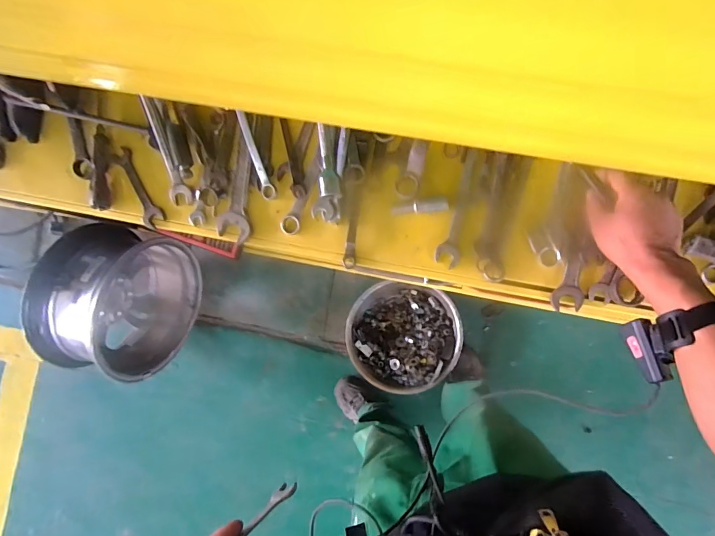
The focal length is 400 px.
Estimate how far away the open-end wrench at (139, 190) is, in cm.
58.2
